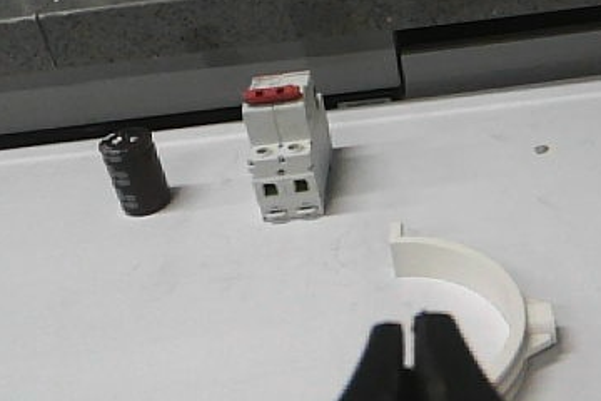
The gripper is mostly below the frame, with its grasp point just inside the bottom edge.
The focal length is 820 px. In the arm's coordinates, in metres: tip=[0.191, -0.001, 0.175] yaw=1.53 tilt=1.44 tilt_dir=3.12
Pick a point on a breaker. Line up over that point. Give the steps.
Breaker: pixel (286, 122)
Going straight down, the gripper lands: below the picture
Gap right in the picture ≈ -0.089 m
Gap up in the picture ≈ 0.323 m
Picture right, in the arm's axes = (cos(yaw), sin(yaw)) = (cos(1.53), sin(1.53)) = (0.041, 0.999)
Picture up, in the arm's axes = (-sin(yaw), cos(yaw)) = (-0.999, 0.041)
Move = gap right × picture right + gap up × picture up = -0.089 × (0.041, 0.999) + 0.323 × (-0.999, 0.041) = (-0.326, -0.076) m
Target = tip + move = (0.191, -0.001) + (-0.326, -0.076) = (-0.135, -0.077) m
Length of the move = √((-0.326)² + (-0.076)²) = 0.335 m
Lined up before the move (within 0.02 m)? 0.335 ≥ 0.02, so no
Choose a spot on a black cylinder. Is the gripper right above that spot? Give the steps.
Black cylinder: pixel (127, 151)
Going straight down, the gripper lands: below the picture
Gap right in the picture ≈ -0.186 m
Gap up in the picture ≈ 0.335 m
Picture right, in the arm's axes = (cos(yaw), sin(yaw)) = (cos(1.53), sin(1.53)) = (0.041, 0.999)
Picture up, in the arm's axes = (-sin(yaw), cos(yaw)) = (-0.999, 0.041)
Move = gap right × picture right + gap up × picture up = -0.186 × (0.041, 0.999) + 0.335 × (-0.999, 0.041) = (-0.342, -0.172) m
Target = tip + move = (0.191, -0.001) + (-0.342, -0.172) = (-0.151, -0.173) m
Length of the move = √((-0.342)² + (-0.172)²) = 0.383 m
Lined up (within 0.02 m)? 0.383 ≥ 0.02, so no
